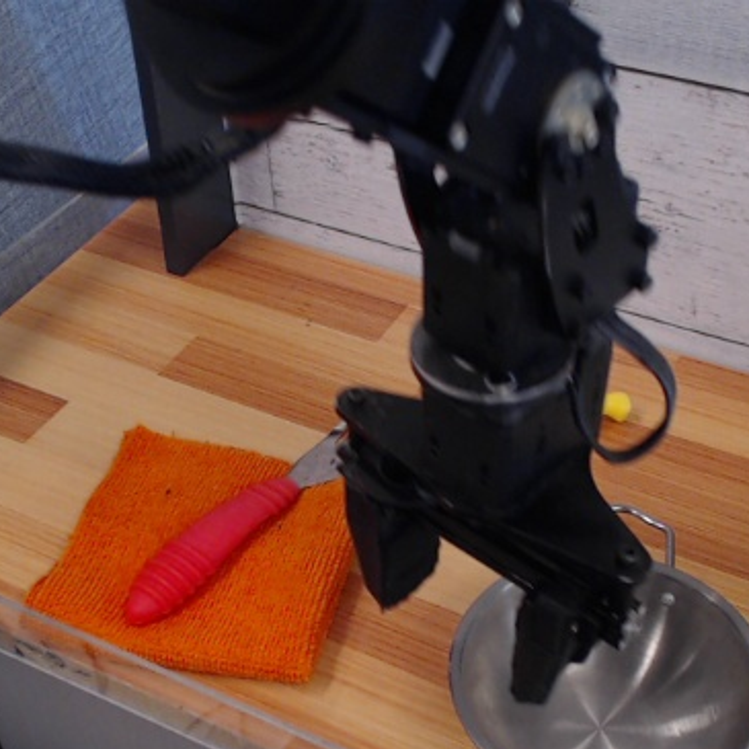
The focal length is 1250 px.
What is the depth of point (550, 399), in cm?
30.7
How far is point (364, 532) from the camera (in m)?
0.363
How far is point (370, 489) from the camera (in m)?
0.350
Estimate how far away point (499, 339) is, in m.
0.280
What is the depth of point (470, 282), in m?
0.276
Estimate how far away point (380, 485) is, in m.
0.352
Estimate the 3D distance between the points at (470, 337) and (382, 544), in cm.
9.3
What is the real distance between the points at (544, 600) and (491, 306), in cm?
8.4
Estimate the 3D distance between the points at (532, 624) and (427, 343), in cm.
8.2
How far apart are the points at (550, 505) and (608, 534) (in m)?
0.017
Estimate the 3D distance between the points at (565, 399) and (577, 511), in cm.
3.0
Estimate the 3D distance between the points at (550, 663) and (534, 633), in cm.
1.1
